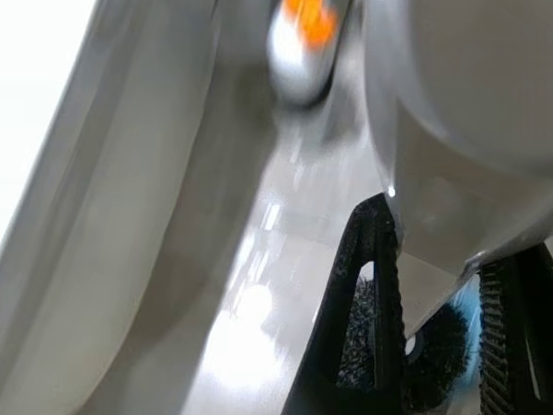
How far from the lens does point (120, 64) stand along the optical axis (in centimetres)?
35.7

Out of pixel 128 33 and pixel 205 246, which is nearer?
pixel 128 33

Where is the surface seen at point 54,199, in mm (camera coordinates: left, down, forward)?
(112, -4, 331)

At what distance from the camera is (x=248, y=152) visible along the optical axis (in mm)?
747

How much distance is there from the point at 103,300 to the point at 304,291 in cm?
21.7

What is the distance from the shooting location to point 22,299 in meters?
0.335

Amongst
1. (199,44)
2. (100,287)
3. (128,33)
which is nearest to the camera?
(128,33)

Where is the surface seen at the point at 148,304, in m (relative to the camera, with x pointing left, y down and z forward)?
(0.143, 0.111, 0.711)

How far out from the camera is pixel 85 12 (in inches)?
12.77

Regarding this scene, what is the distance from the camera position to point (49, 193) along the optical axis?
327 mm

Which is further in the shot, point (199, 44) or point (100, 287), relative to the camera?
point (199, 44)

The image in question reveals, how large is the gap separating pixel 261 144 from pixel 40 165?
44.7 cm

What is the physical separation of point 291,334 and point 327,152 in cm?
22.5

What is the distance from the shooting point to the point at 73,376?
670 mm

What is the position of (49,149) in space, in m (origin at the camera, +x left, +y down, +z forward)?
(0.110, -0.028, 0.318)

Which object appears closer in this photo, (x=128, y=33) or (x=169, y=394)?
(x=128, y=33)

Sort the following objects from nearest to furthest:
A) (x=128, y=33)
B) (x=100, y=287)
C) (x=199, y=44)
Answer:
(x=128, y=33)
(x=100, y=287)
(x=199, y=44)

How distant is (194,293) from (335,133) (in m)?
0.255

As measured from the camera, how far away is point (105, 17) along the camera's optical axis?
0.332m

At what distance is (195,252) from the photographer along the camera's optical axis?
0.722m

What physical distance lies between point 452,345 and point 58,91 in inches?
14.62

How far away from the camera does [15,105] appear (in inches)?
12.46

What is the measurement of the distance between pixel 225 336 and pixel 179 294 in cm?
7.2
